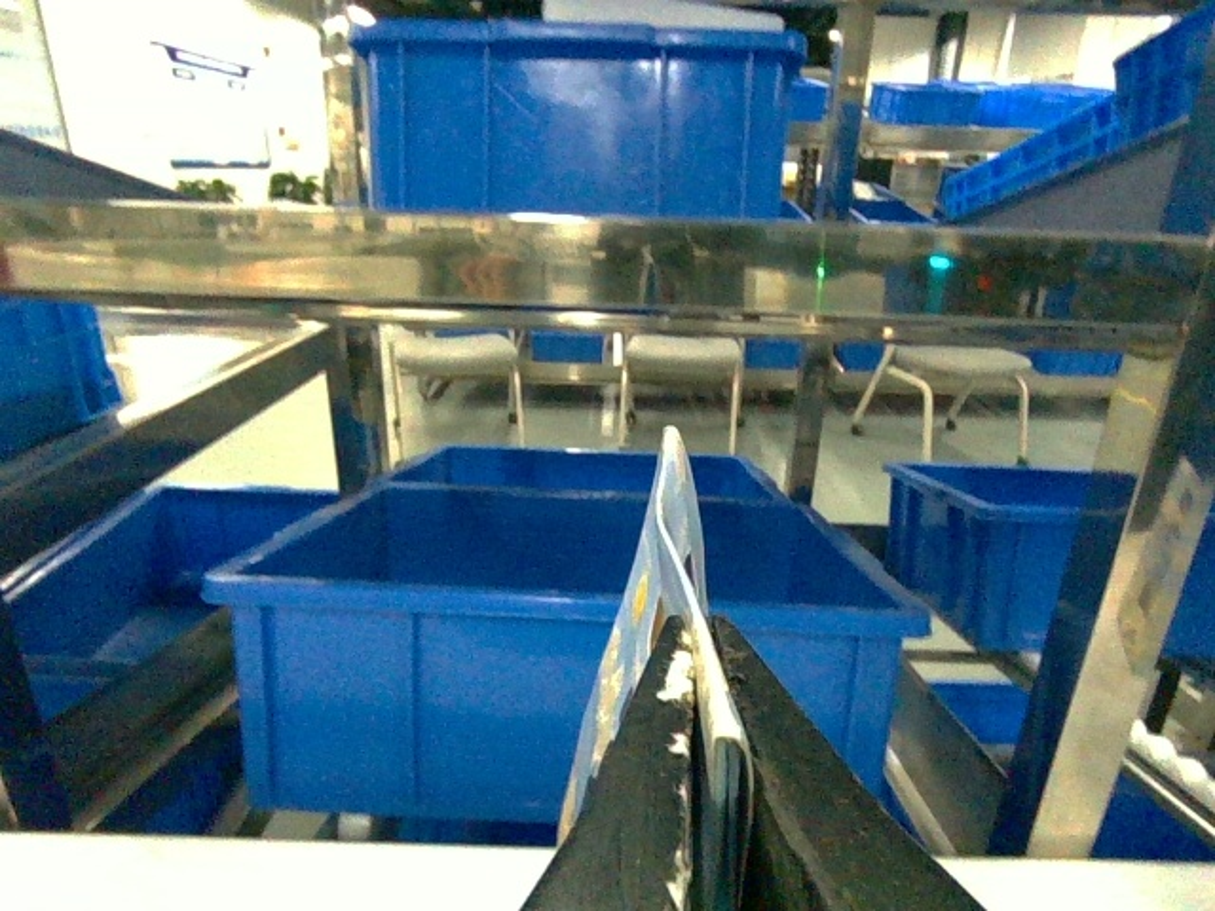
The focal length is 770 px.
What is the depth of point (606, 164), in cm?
60.7
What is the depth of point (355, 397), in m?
1.120
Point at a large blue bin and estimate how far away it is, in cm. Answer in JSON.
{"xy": [504, 114], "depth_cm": 59.9}
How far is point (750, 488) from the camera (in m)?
1.004
